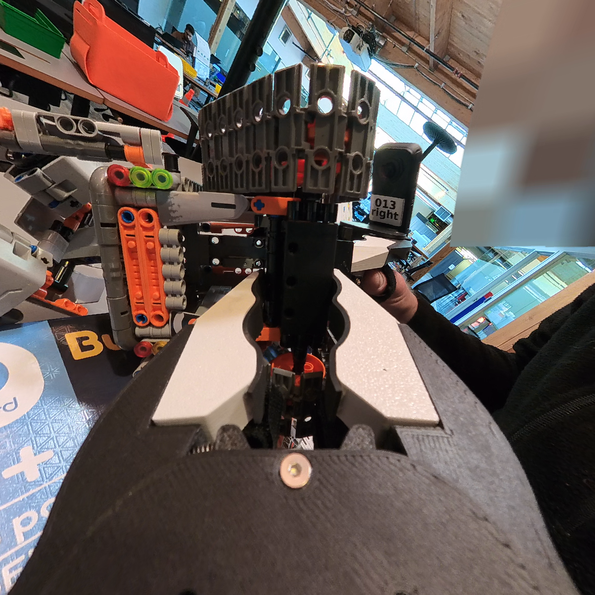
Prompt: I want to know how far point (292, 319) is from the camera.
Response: 117mm

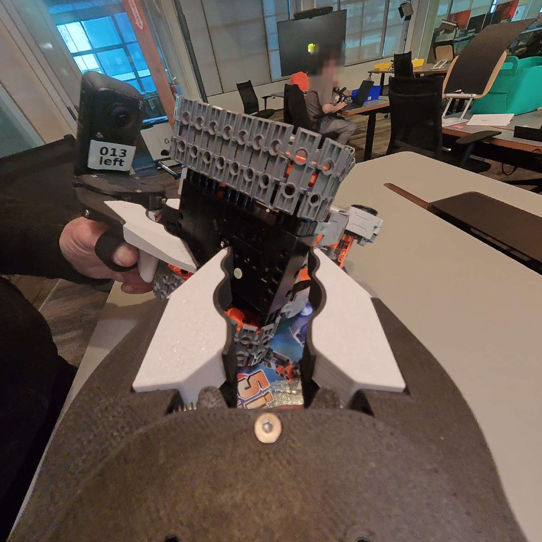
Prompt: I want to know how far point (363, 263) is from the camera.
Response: 341mm

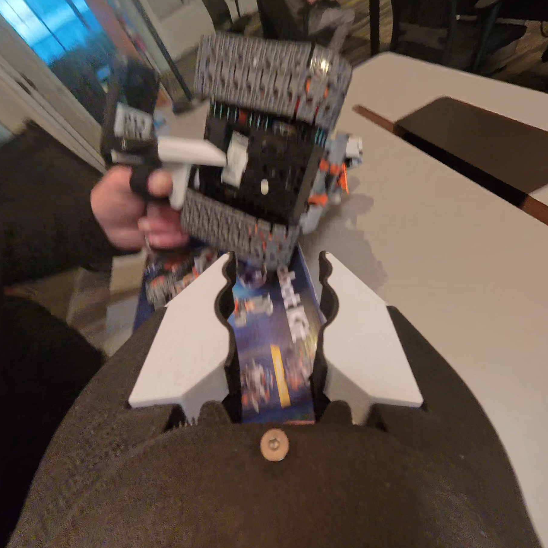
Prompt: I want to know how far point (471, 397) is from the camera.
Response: 61mm

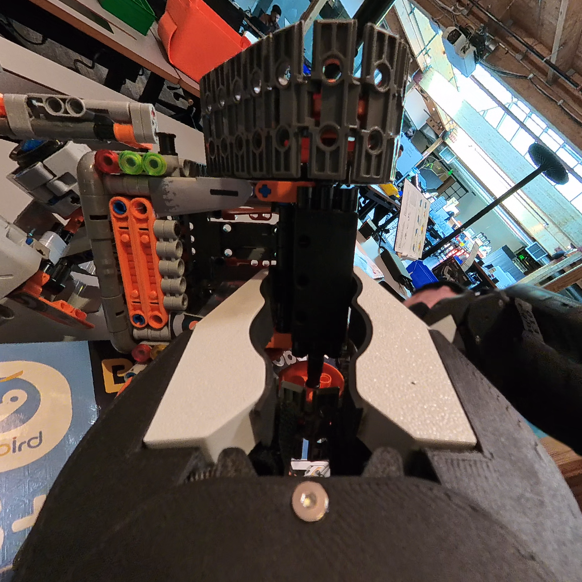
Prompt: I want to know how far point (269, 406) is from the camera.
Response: 75mm

